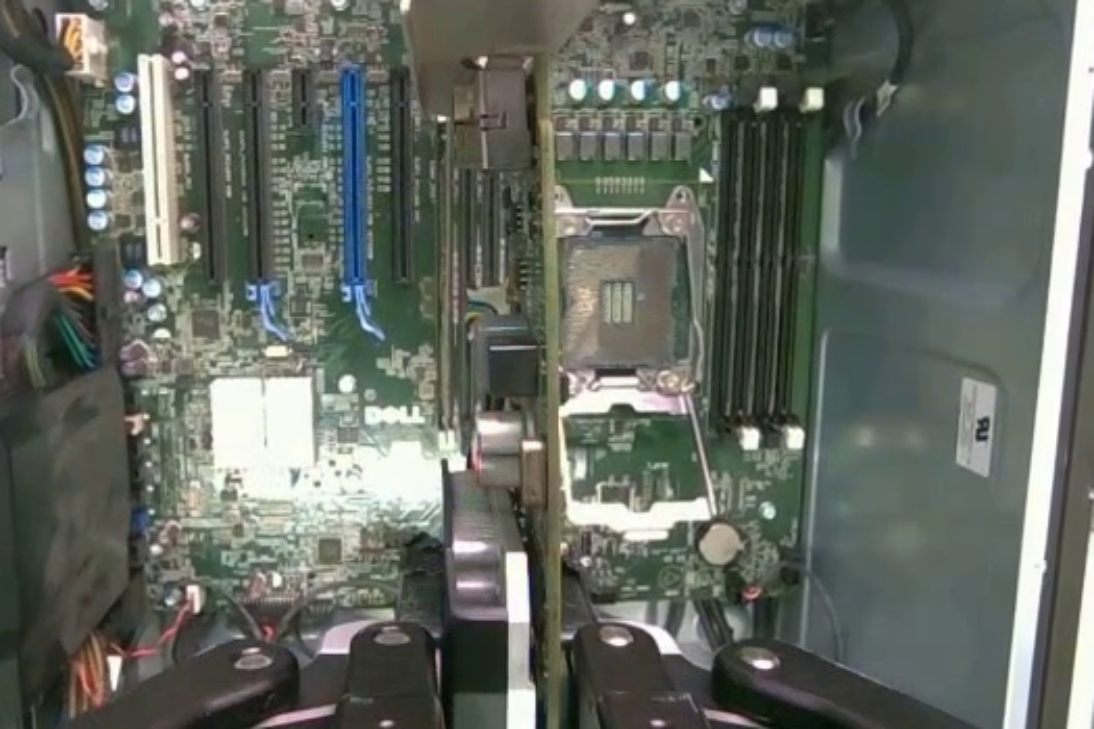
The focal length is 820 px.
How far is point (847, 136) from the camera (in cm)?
34.5
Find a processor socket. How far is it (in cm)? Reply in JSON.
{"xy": [640, 298], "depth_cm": 36.5}
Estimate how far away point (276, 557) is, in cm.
37.6
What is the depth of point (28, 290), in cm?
29.8
